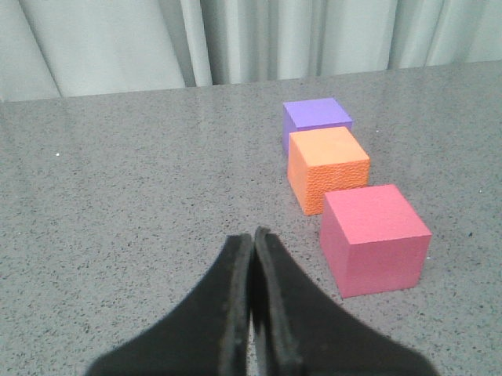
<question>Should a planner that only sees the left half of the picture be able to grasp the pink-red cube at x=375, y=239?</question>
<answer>no</answer>
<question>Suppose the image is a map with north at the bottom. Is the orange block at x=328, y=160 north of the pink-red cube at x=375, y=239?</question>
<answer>no</answer>
